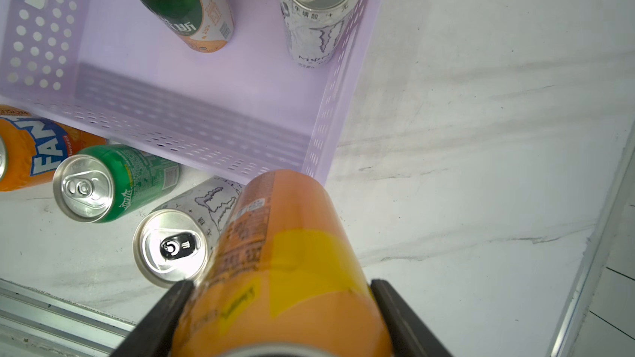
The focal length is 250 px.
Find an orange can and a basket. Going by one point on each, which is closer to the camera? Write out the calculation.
Orange can: pixel (7, 152), depth ≈ 21.5 cm
Basket: pixel (232, 112), depth ≈ 31.0 cm
Compare the depths: 21.5 < 31.0
Closer: orange can
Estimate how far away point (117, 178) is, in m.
0.213
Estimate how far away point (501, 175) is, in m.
0.298
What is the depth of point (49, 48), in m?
0.282
